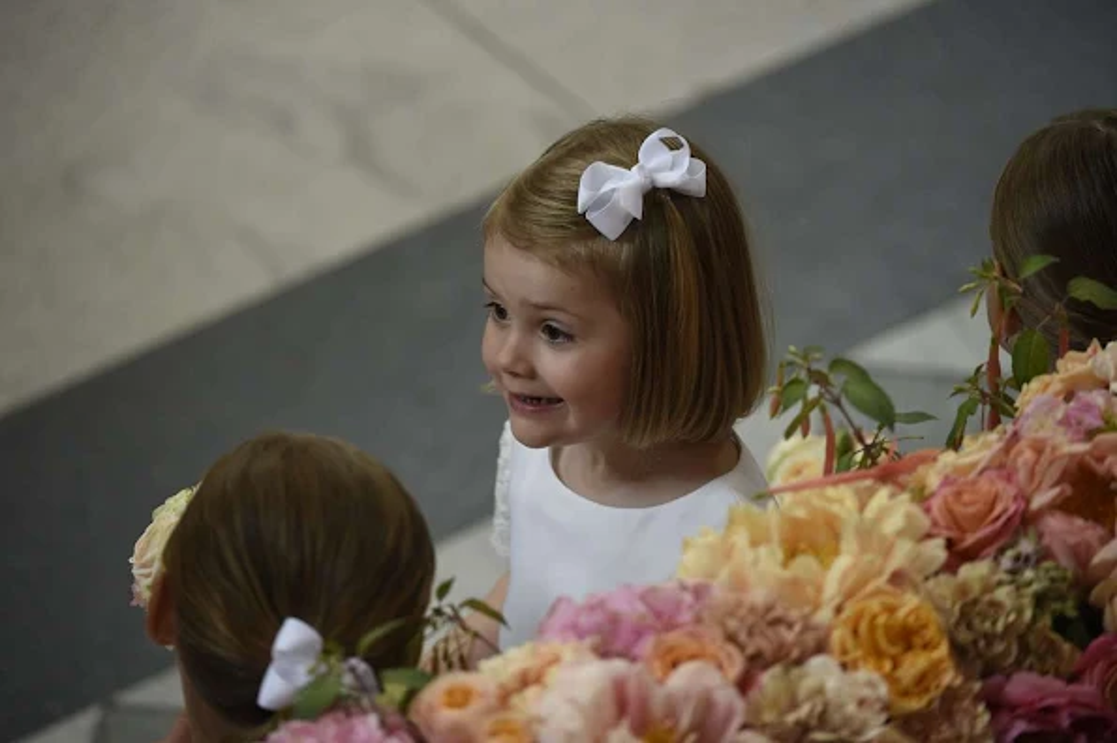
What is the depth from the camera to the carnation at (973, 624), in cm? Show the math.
Opposite edges: (960, 566), (1012, 668)
Real size across the line of sight ≈ 5.3 cm
Apparent size = √((1012 - 960)² + (668 - 566)²) = 114 px
Focal length ≈ 3810 px
Depth = focal length × real size / apparent size = 3810 × 5.3 / 114 = 177.1 cm
